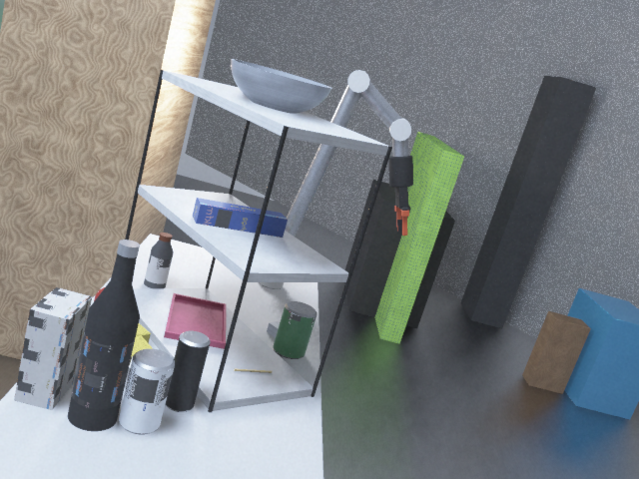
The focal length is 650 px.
**Let me know the depth of the box at [238, 218]. A rough figure will do.**
128 centimetres

**Tell me how far into the scene the bottle at [159, 262] sits, measured from the camera. A rough figure will do.**
155 centimetres

**Of the spot at pixel [191, 291] and the can at [187, 370], which is a longer way from the camera?**
the spot at pixel [191, 291]

**I want to know how far the bottle at [159, 262] is from the box at [238, 218]. A rough figure will do.**
37 centimetres

**Which of these is closer to the viewer: the spot at pixel [195, 268] or the spot at pixel [94, 314]?**
the spot at pixel [94, 314]

**Of the spot at pixel [301, 245] and the spot at pixel [206, 352], is the latter farther from the camera?**
nope

**Give the depth of the spot at pixel [166, 154] relative to the camera. A rough figure will do.**
257 centimetres

**Where along the depth axis is the spot at pixel [241, 396], counting from the camera? A rough figure will do.**
118 centimetres

